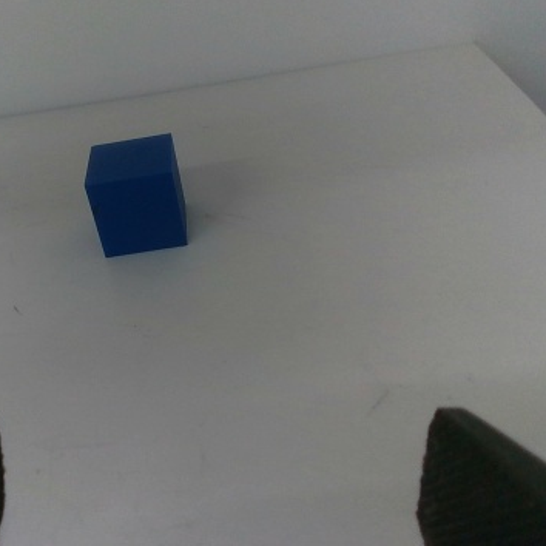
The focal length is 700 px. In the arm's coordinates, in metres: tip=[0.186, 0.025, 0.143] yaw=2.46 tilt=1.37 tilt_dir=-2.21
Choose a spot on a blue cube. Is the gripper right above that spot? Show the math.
Blue cube: pixel (134, 192)
Going straight down, the gripper lands: below the picture
Error right in the picture ~ -0.047 m
Error up in the picture ~ 0.275 m
Picture right, in the arm's axes = (cos(yaw), sin(yaw)) = (cos(2.46), sin(2.46)) = (-0.777, 0.630)
Picture up, in the arm's axes = (-sin(yaw), cos(yaw)) = (-0.630, -0.777)
Move = error right * picture right + error up * picture up = -0.047 * (-0.777, 0.630) + 0.275 * (-0.630, -0.777) = (-0.137, -0.243) m
New position = tip + move = (0.186, 0.025) + (-0.137, -0.243) = (0.049, -0.218) m
Length of the move = sqrt((-0.137)**2 + (-0.243)**2) = 0.279 m
Lined up (within 0.02 m)? 0.279 >= 0.02, so no
